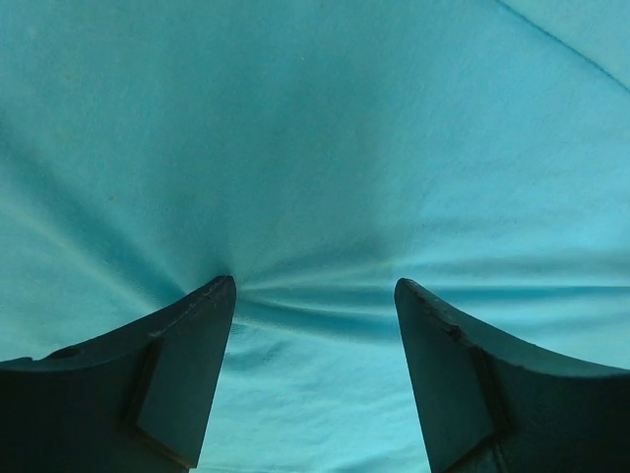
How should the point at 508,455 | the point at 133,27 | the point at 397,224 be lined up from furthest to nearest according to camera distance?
the point at 397,224, the point at 133,27, the point at 508,455

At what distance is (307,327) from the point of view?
0.17 metres

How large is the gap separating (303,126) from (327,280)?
0.06 meters

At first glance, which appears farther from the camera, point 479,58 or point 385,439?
point 385,439

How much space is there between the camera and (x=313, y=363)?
0.581 ft

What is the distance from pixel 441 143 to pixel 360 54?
45 millimetres

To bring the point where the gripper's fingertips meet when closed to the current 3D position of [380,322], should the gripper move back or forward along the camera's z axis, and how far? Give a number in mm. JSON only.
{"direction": "forward", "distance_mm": 26}

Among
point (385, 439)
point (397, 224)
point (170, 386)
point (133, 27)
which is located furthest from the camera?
point (385, 439)

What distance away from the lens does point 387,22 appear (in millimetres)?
126

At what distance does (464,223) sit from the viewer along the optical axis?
16.3 centimetres

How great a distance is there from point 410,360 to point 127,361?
0.09 meters

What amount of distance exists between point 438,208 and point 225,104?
0.301 ft

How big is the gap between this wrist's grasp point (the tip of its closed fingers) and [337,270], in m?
0.02

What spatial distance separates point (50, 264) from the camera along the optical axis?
0.13 m

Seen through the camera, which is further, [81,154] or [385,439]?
[385,439]

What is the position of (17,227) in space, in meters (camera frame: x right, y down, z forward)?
(-0.100, -0.004, 0.127)

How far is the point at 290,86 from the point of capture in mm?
128

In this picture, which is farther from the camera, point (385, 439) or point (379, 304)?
point (385, 439)

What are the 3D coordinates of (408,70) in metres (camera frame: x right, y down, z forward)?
(0.032, -0.059, 0.133)

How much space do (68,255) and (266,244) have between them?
70mm

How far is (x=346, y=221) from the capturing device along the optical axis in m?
0.15

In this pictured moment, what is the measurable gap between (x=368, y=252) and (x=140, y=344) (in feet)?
0.33

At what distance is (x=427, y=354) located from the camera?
111mm

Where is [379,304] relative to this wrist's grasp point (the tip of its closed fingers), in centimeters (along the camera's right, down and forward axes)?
(3.0, 1.0, 2.2)

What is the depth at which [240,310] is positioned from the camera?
0.16m

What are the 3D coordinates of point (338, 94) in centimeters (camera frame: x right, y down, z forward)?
(0.7, -5.0, 13.2)

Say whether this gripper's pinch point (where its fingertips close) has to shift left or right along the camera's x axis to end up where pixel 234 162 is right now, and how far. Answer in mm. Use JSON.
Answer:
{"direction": "left", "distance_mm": 27}
